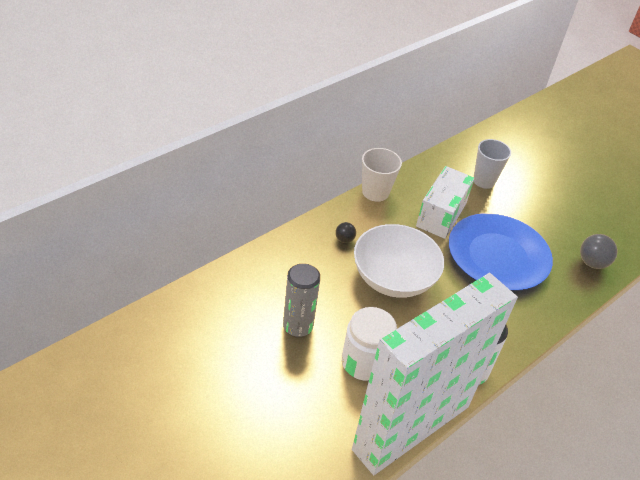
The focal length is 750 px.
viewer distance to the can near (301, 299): 1.2 meters
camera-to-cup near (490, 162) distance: 1.5 meters
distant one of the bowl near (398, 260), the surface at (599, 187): The surface at (599, 187)
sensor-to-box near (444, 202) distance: 1.4 meters
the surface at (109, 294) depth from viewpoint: 1.5 meters
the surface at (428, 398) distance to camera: 1.0 meters
